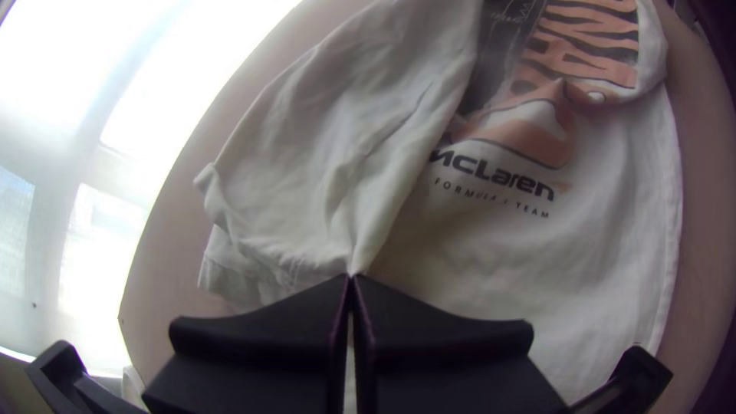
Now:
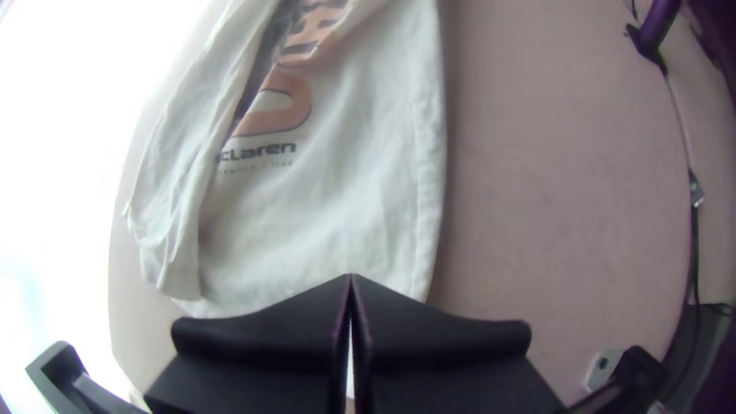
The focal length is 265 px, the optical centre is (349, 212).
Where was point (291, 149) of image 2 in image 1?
[549, 196]
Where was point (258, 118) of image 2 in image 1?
[532, 133]
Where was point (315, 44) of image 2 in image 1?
[573, 70]
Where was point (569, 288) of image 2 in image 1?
out of view
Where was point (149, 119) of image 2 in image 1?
[262, 66]
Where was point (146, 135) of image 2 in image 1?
[252, 82]
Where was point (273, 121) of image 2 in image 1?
[544, 147]
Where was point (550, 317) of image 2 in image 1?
out of view
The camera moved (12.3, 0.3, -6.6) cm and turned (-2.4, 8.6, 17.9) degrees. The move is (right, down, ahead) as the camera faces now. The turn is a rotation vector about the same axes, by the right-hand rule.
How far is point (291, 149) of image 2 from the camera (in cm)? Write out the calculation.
In image 1: (549, 196)
Lens distortion: too large to triangulate
Estimated depth ≈ 18.8 cm
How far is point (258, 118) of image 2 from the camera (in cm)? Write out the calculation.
In image 1: (532, 133)
Lens distortion: too large to triangulate
Estimated depth ≈ 17.8 cm
